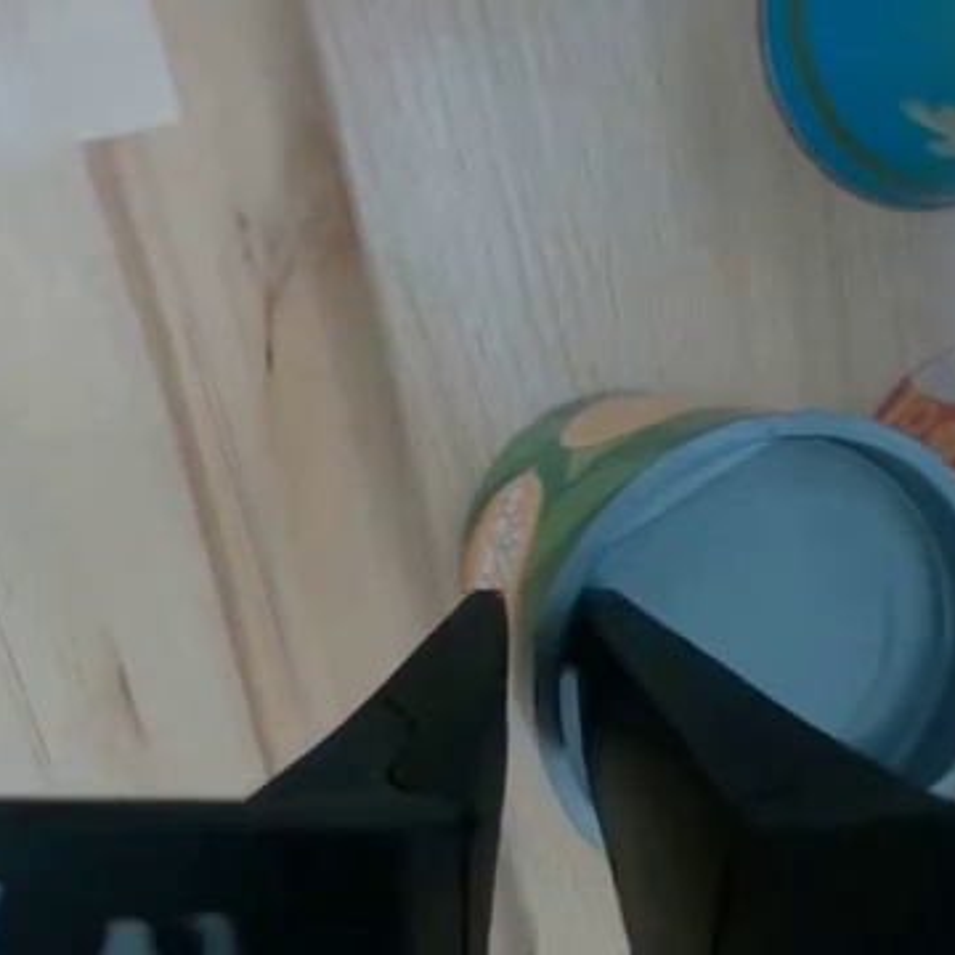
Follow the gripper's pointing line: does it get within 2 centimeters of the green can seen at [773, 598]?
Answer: No.
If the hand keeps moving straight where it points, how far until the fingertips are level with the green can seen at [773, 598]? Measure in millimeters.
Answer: 6 millimeters.
